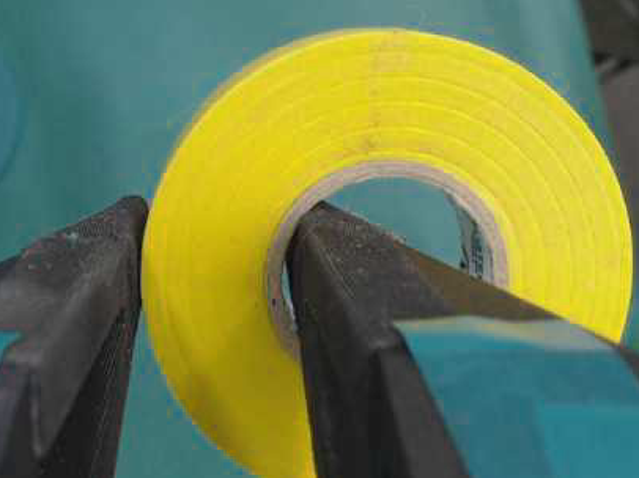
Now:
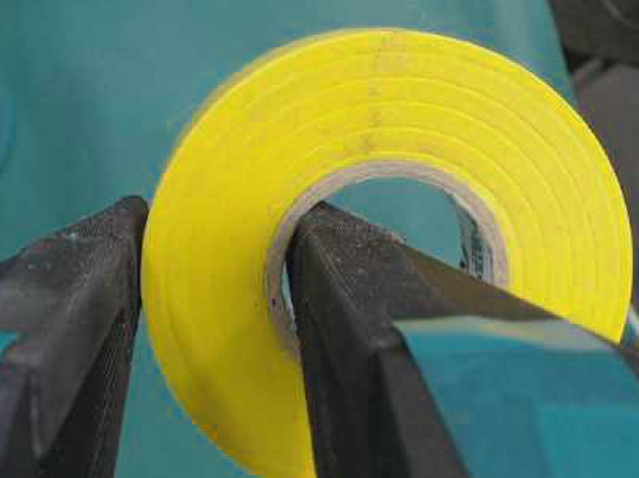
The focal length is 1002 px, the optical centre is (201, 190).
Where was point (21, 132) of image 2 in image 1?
[27, 129]
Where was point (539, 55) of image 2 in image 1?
[564, 55]
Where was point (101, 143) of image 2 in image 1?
[110, 142]
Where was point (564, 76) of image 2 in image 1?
[586, 76]
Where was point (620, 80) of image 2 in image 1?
[637, 81]
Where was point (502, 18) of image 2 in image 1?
[528, 18]
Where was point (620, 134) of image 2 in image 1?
[636, 136]
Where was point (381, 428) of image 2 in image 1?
on the gripper
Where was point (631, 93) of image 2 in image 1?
out of view
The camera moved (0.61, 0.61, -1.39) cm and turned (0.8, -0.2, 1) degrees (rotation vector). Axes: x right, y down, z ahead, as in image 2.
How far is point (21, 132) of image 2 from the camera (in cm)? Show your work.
Same point in image 1: (27, 129)
Lens distortion: small
Without the rotation = (27, 129) rotated by (-0.8, 0.2, -1) degrees = (30, 146)
Shift in y = 146 − 132 = 14 px
Pixels from centre = 146 − 190 = -44 px
Depth = (focal length × move down − pixels from centre × move ahead) ÷ shift = (1002 × 0.61 − (-44) × (-1.39)) ÷ 14 = (611.22 − 61.16) ÷ 14 = 550.06 ÷ 14 = 39.3 cm
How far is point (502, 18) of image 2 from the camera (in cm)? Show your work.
Same point in image 1: (528, 18)
Lens distortion: small
Without the rotation = (528, 18) rotated by (-0.8, 0.2, -1) degrees = (528, 26)
Shift in x = 528 − 502 = 26 px
Pixels from centre = 528 − 201 = 327 px
Depth = (focal length × move right − pixels from centre × move ahead) ÷ shift = (1002 × 0.61 − 327 × (-1.39)) ÷ 26 = (611.22 − (-454.53)) ÷ 26 = 1065.75 ÷ 26 = 41.0 cm
